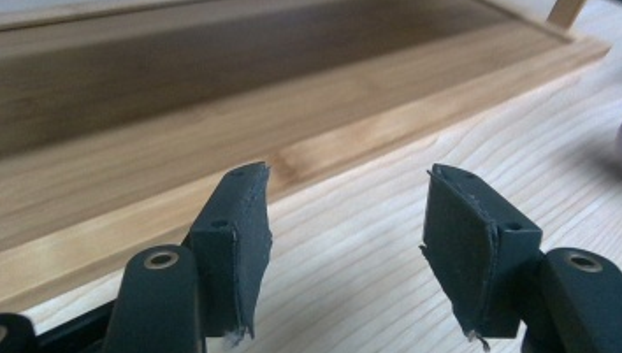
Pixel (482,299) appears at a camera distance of 0.075 m.
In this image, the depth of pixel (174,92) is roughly 0.216 m.
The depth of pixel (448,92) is 0.233 m.
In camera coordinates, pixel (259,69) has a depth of 0.242 m.
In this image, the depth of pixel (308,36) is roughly 0.281 m.
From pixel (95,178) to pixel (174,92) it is 0.072 m.
